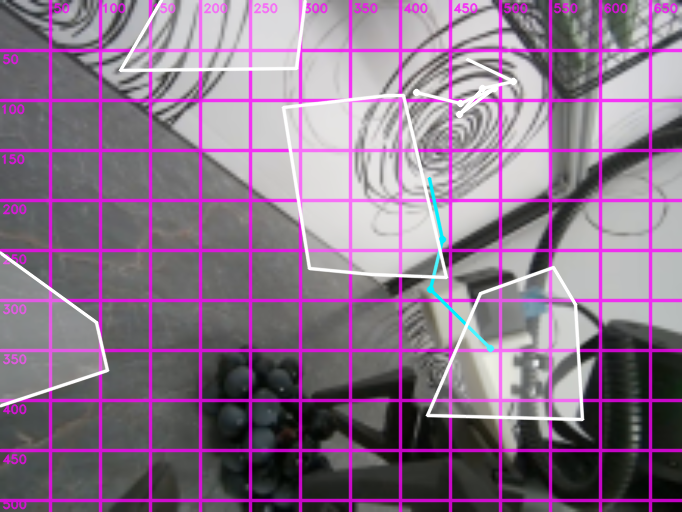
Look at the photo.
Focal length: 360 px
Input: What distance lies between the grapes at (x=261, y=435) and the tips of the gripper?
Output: 115 mm
